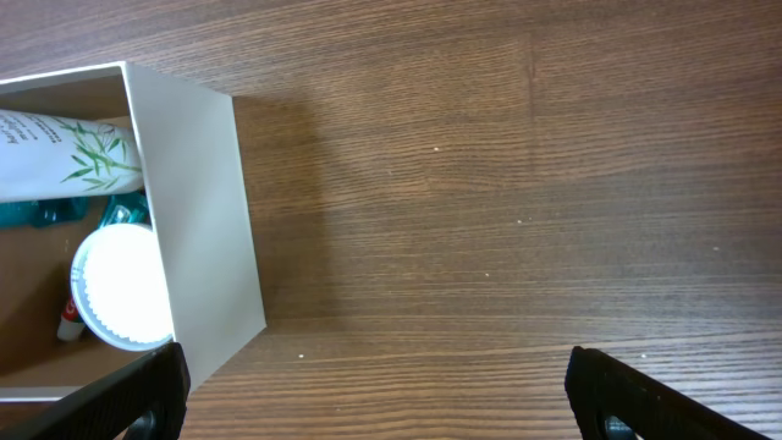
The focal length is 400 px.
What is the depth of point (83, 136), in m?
0.236
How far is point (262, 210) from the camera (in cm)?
30.9
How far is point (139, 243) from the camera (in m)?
0.236
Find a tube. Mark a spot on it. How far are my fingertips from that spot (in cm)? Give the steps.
Where the fingertips would meet: pixel (386, 364), depth ≈ 9.5 cm
Tube: pixel (61, 154), depth ≈ 22.0 cm
Ahead = object depth - fingertip depth = 22.0 - 9.5 = 12.5 cm
Right of the fingertips ≈ -18.2 cm
Down from the fingertips ≈ -7.1 cm
Straight-line distance = √(ahead² + right² + down²) = √(12.5² + (-18.2)² + (-7.1)²) = 23.2 cm
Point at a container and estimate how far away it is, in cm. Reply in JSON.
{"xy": [196, 209], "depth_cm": 24.4}
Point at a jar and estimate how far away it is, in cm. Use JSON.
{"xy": [122, 287], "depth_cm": 24.4}
